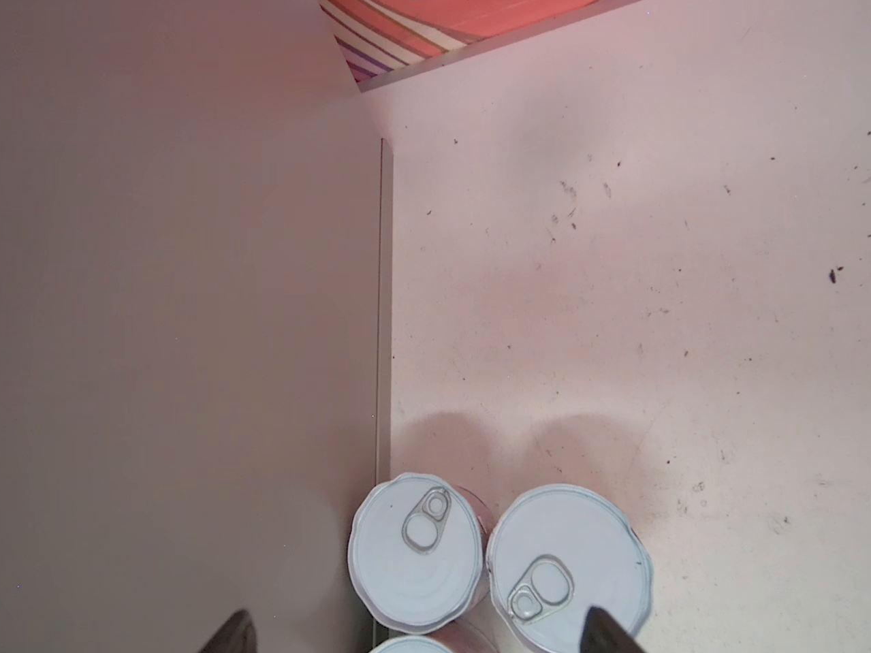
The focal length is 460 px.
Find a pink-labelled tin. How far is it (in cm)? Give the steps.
Position in the image: (416, 552)
Edges: (348, 548), (484, 559)
Size in pixels = sqrt((484 - 348)**2 + (559 - 548)**2) = 136 px
True size ~ 7.5 cm
Depth = focal length * true size / size in pixels = 460 * 7.5 / 136 = 25.4 cm
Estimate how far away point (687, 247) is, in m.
0.30
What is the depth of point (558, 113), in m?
0.37
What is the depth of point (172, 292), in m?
0.16
